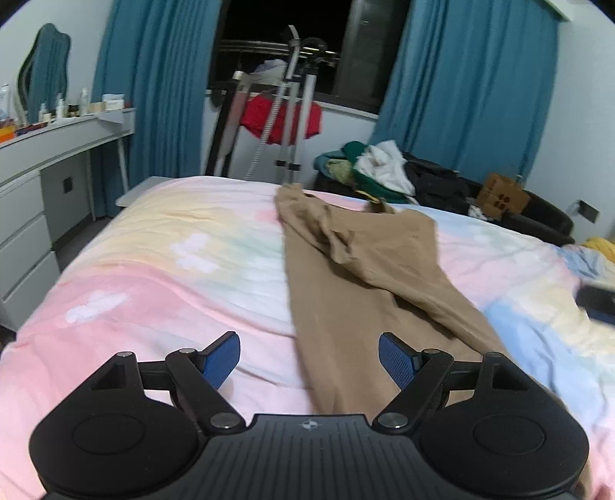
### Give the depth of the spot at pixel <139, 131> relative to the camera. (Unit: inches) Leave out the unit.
61.8

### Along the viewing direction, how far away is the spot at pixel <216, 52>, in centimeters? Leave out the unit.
159.5

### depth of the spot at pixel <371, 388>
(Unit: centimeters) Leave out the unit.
24.2

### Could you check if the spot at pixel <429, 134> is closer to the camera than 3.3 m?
yes

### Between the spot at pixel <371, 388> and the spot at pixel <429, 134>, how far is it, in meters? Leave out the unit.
1.843

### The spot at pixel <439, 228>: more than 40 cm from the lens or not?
yes

